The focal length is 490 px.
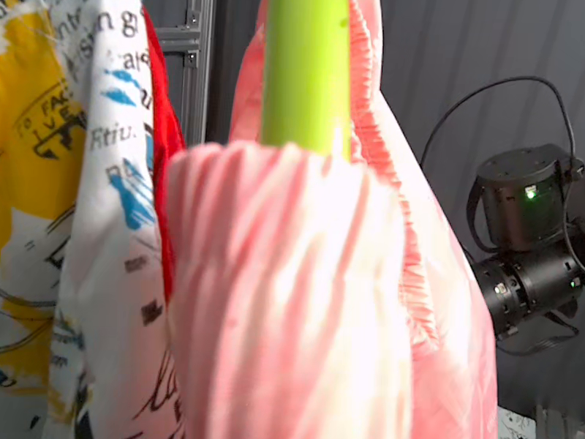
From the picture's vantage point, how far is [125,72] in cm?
12.8

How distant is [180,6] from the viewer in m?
0.846

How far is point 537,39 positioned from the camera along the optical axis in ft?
2.269

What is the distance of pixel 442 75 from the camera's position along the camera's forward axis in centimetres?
75.3

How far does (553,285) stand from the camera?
388 millimetres

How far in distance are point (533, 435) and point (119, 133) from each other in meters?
0.856

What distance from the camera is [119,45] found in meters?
0.128

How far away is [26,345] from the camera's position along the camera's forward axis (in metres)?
0.179

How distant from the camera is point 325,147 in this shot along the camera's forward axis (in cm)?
6.1

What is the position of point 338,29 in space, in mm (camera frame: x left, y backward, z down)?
(-6, -66, -24)

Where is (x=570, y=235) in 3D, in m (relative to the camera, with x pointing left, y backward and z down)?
(-0.215, -0.386, 0.012)

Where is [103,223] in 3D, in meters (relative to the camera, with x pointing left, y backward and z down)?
(0.051, -0.131, 0.001)

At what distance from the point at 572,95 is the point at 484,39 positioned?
0.141 m

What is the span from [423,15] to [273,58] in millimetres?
751

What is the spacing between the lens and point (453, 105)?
0.759 meters

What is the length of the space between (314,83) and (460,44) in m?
0.746

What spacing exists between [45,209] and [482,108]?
708 millimetres
